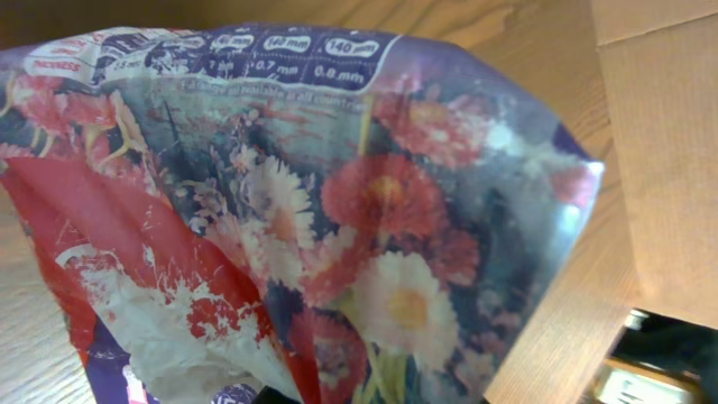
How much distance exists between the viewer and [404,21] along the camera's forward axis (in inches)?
10.88

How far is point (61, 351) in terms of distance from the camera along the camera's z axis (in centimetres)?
16.8

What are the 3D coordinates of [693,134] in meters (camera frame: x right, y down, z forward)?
(0.375, -0.074, 0.400)

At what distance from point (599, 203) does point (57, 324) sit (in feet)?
1.737

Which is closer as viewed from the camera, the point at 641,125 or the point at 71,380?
the point at 71,380

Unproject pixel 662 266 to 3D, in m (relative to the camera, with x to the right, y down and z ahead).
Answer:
(0.419, 0.090, 0.493)

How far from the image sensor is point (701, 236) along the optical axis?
0.441 meters

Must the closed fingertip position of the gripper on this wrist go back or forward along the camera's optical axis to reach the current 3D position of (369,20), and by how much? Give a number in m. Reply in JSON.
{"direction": "forward", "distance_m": 0.164}

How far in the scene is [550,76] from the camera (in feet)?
1.272

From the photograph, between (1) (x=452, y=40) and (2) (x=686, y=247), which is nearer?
(1) (x=452, y=40)

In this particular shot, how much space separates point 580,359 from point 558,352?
5.8 centimetres

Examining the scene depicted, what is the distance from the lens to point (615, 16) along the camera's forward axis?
1.345 feet

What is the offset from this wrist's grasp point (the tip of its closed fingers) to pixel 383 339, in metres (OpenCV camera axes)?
(0.005, -0.012, -0.035)

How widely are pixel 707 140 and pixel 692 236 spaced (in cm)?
12.7

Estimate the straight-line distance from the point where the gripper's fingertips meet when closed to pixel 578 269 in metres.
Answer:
0.431

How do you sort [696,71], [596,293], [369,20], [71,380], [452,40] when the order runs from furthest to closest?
[596,293] → [696,71] → [452,40] → [369,20] → [71,380]

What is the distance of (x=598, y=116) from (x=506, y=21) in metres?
0.196

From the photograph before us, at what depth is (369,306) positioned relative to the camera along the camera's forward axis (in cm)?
6.1

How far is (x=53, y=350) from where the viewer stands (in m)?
0.167

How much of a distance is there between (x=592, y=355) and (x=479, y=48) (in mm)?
408

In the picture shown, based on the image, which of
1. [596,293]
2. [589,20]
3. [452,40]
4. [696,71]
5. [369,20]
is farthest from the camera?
[596,293]

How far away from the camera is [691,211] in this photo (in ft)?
1.432

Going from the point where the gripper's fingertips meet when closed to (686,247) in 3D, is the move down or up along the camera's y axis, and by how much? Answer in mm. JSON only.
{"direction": "down", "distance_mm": 25}

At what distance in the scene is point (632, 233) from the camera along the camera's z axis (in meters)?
0.503

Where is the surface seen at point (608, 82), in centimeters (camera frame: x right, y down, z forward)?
(31.1, -14.5, 44.3)

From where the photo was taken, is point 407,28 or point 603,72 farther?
point 603,72
